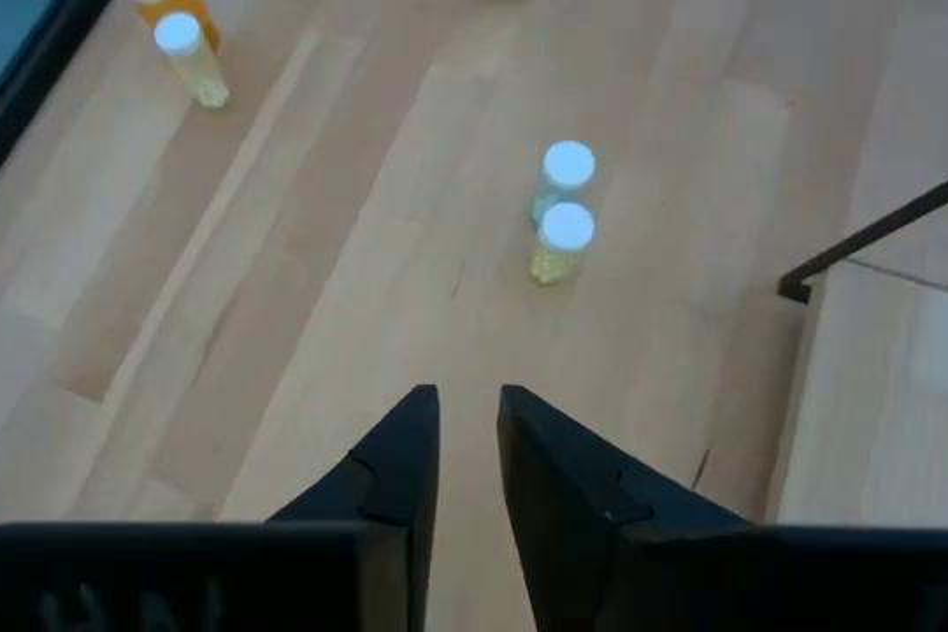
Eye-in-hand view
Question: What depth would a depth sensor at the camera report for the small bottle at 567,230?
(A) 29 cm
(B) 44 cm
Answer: A

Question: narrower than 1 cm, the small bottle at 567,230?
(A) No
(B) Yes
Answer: A

